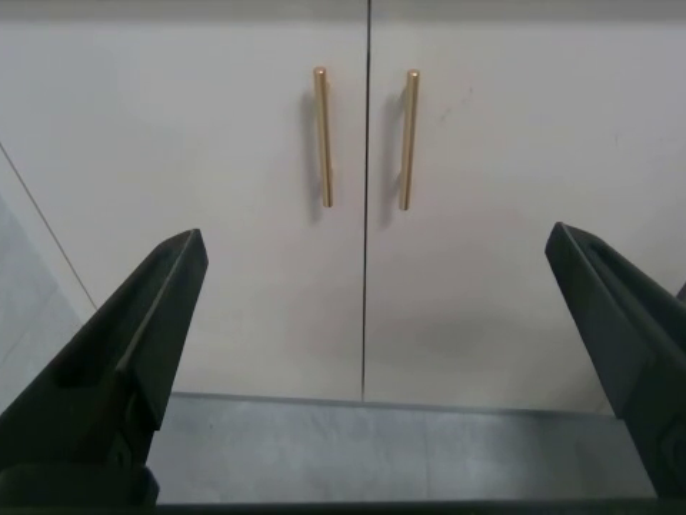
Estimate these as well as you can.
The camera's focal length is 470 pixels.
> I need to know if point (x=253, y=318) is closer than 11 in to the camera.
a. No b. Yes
a.
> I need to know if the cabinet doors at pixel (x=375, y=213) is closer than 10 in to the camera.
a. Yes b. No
b.
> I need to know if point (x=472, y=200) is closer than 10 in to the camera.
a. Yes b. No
b.
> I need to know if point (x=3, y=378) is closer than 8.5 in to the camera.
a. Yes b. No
b.
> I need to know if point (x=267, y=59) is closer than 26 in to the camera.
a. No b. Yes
b.
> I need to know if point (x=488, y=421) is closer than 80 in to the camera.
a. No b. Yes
b.
